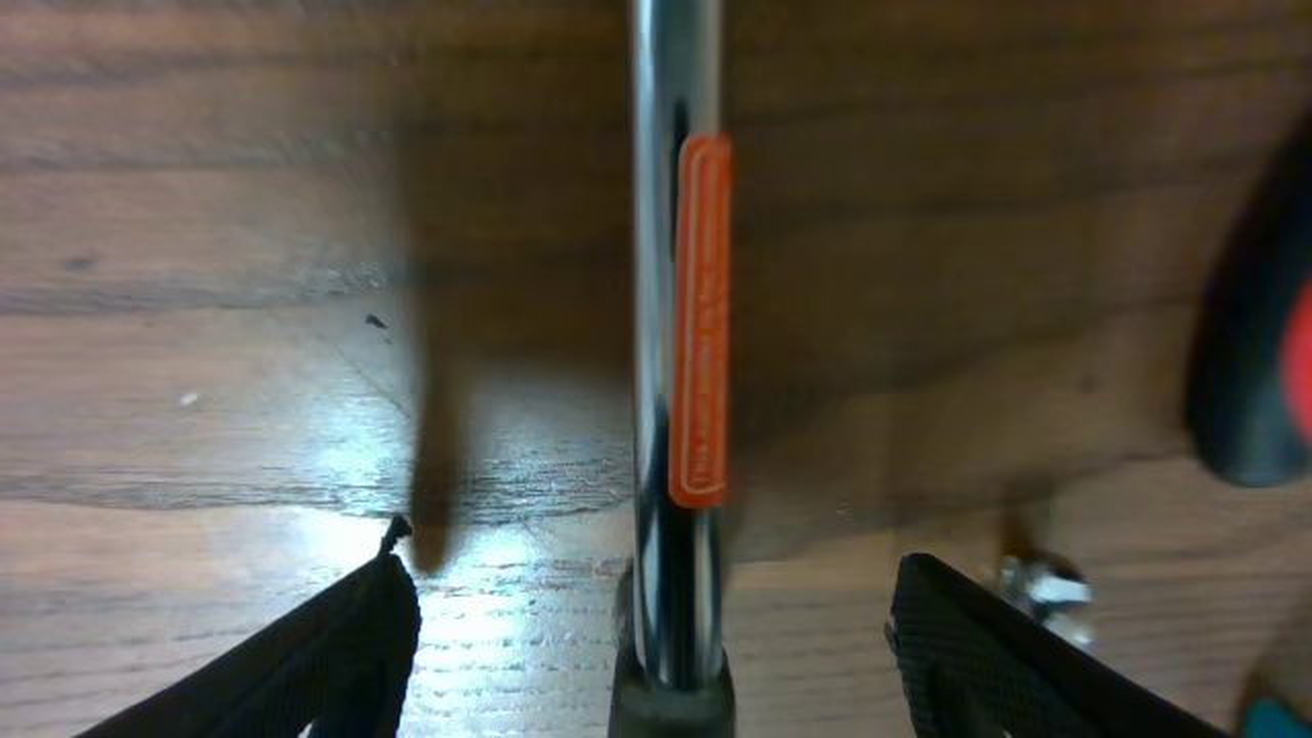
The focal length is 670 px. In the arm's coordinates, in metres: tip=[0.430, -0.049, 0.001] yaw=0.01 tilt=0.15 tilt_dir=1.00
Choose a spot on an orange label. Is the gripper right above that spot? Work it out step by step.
Orange label: pixel (700, 408)
Where the gripper would land: (643, 568)
Gap right in the image ≈ 0.003 m
Gap up in the image ≈ 0.039 m
Image right, in the arm's axes = (cos(yaw), sin(yaw)) = (cos(0.01), sin(0.01)) = (1.000, 0.010)
Image up, in the arm's axes = (-sin(yaw), cos(yaw)) = (-0.010, 1.000)
Move = gap right × image right + gap up × image up = 0.003 × (1.000, 0.010) + 0.039 × (-0.010, 1.000) = (0.003, 0.039) m
New position = tip + move = (0.430, -0.049) + (0.003, 0.039) = (0.433, -0.010) m
Distance to move = √(0.003² + 0.039²) = 0.039 m
Lined up (within 0.02 m)? 0.039 ≥ 0.02, so no
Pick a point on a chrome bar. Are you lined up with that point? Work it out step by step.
Chrome bar: pixel (667, 605)
Where the gripper would land: (643, 568)
Gap right in the image ≈ 0.000 m
Gap up in the image ≈ 0.018 m, after correcting for the viewing angle (in raw pixels, the point is below the landing spot)
Image right, in the arm's axes = (cos(yaw), sin(yaw)) = (cos(0.01), sin(0.01)) = (1.000, 0.010)
Image up, in the arm's axes = (-sin(yaw), cos(yaw)) = (-0.010, 1.000)
Move = gap right × image right + gap up × image up = 0.000 × (1.000, 0.010) + 0.018 × (-0.010, 1.000) = (0.000, 0.018) m
New position = tip + move = (0.430, -0.049) + (0.000, 0.018) = (0.430, -0.031) m
Distance to move = √(0.000² + 0.018²) = 0.018 m
Lined up (within 0.02 m)? 0.018 < 0.02, so yes
